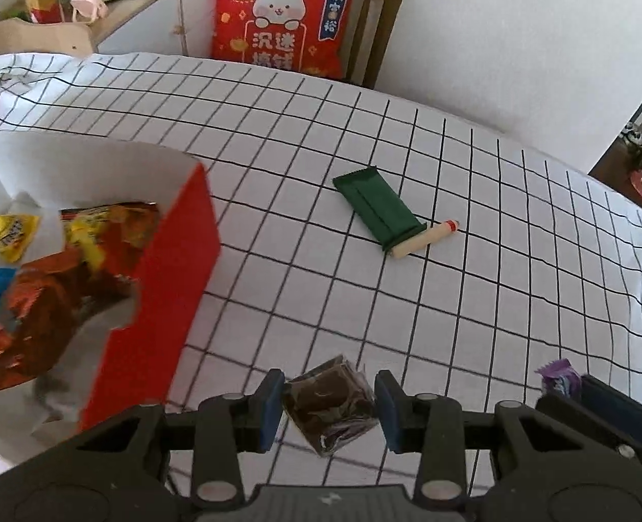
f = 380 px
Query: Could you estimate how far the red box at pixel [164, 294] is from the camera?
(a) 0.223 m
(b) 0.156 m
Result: (a) 0.223 m
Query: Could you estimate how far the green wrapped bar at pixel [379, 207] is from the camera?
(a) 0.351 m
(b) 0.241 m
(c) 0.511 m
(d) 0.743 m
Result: (a) 0.351 m
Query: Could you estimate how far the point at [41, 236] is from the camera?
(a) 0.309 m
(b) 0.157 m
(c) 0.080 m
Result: (a) 0.309 m
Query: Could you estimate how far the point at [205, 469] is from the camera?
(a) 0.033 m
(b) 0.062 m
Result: (b) 0.062 m
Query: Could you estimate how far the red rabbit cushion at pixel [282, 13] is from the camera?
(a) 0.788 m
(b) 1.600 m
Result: (a) 0.788 m
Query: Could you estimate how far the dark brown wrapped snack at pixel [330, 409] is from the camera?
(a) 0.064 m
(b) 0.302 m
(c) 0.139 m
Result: (c) 0.139 m
